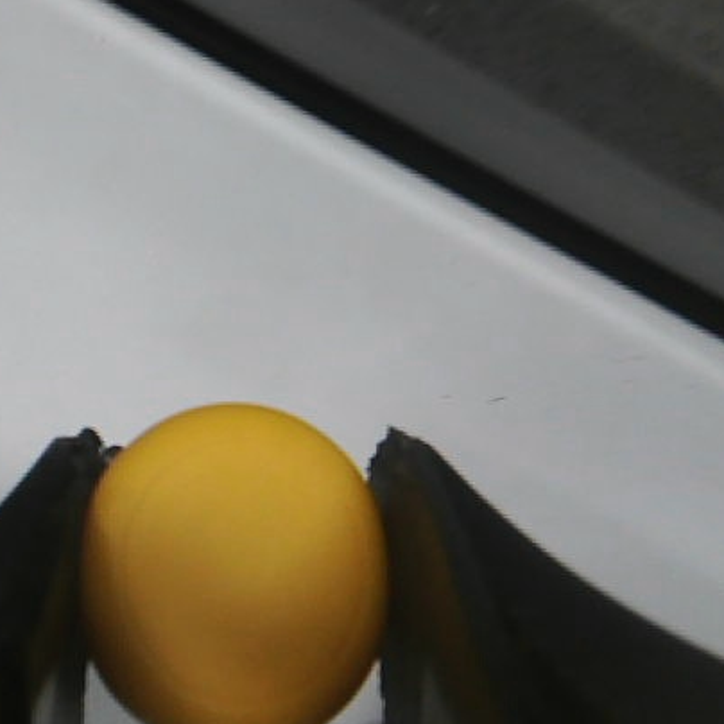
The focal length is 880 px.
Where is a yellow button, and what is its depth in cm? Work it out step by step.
Position in the image: (233, 574)
Endpoints: (83, 577), (386, 577)
Apparent size = 386 - 83 = 303 px
True size ≈ 3.5 cm
Depth = focal length × true size / apparent size = 880 × 3.5 / 303 = 10.2 cm
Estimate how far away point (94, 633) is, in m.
0.102
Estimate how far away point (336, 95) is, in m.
0.321
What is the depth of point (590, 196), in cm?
30.4
